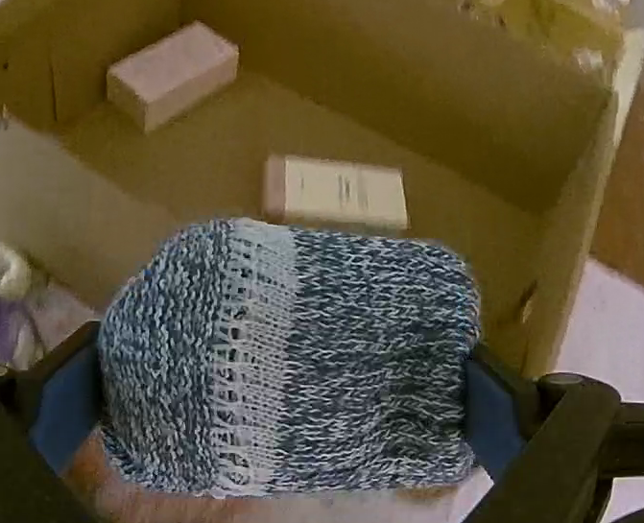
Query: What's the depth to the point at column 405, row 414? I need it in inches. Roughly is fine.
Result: 5 in
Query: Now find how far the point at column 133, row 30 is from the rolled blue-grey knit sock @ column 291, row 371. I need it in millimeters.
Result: 364 mm
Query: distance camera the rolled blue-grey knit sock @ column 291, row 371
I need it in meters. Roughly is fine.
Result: 0.12 m
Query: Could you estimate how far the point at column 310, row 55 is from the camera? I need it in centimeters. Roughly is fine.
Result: 44 cm
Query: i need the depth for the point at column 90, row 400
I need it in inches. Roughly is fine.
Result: 5 in
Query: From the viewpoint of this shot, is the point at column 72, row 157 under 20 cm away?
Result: no
